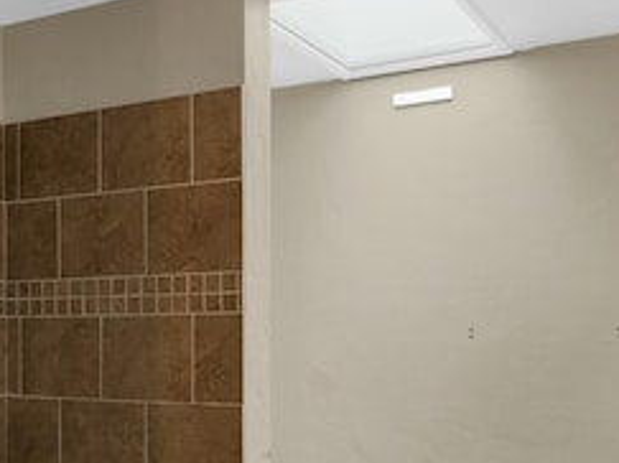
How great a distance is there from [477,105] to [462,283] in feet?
2.03

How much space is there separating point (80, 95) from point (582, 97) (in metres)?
1.59

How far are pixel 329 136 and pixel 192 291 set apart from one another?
112cm

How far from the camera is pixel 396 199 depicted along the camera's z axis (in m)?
3.15

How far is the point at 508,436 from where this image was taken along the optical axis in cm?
283

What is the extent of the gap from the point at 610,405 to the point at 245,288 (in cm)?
126

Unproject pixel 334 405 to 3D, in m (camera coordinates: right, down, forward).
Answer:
(0.10, 0.66, 3.18)

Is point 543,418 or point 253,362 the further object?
point 543,418

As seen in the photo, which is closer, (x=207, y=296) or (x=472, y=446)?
(x=207, y=296)

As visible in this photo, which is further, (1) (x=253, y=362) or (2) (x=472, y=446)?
(2) (x=472, y=446)

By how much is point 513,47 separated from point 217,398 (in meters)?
1.55

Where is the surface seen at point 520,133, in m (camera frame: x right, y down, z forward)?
(0.72, -0.32, 2.95)

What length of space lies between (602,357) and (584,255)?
1.11 feet

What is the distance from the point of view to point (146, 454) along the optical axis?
7.97ft

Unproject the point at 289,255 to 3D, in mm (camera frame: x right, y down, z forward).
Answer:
(-76, 102, 3345)

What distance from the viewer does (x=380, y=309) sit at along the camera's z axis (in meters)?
3.13

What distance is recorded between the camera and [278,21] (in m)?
2.82

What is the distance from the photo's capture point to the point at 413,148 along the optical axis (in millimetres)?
3144

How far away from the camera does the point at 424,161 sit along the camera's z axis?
10.2ft

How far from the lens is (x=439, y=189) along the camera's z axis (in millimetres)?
3076

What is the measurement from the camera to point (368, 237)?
3.19m
